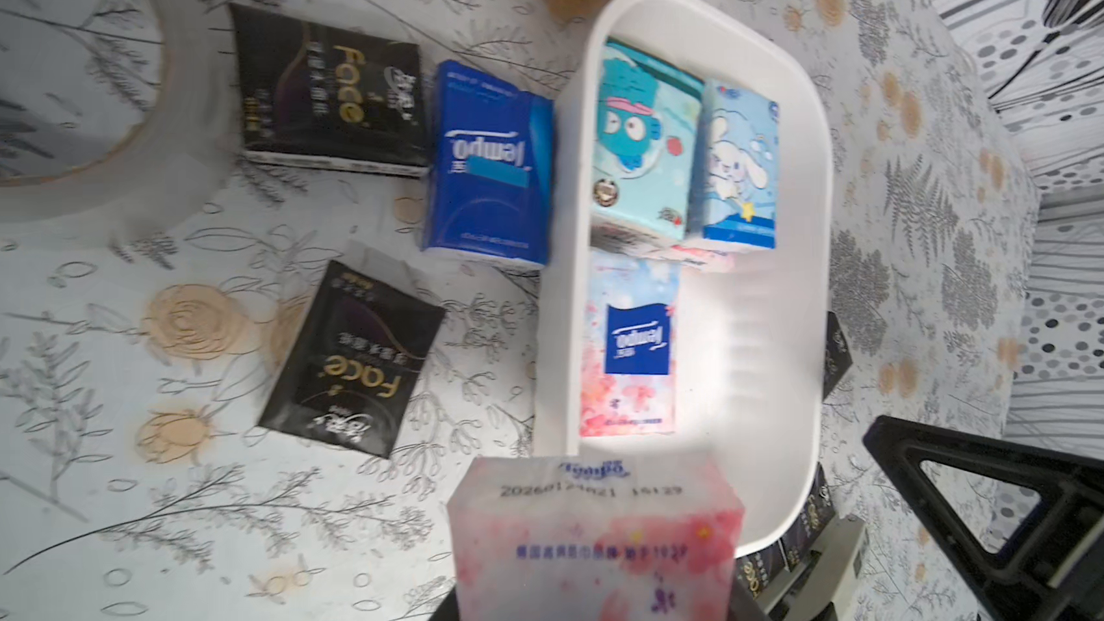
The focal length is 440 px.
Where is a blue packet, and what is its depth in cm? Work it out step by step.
Location: (488, 220)
Edges: (435, 159), (550, 168)
Apparent span = sqrt((550 - 435)^2 + (168 - 159)^2) = 115 px
Actual span: about 5.0 cm
Depth = focal length * actual span / apparent span = 440 * 5.0 / 115 = 19.1 cm
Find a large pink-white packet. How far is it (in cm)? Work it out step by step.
Location: (592, 548)
Edges: (456, 590), (730, 590)
Apparent span = 730 - 456 = 274 px
Actual span: about 4.4 cm
Depth = focal length * actual span / apparent span = 440 * 4.4 / 274 = 7.1 cm
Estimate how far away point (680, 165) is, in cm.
19.9
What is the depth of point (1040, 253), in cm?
65.3
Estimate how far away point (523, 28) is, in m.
0.227
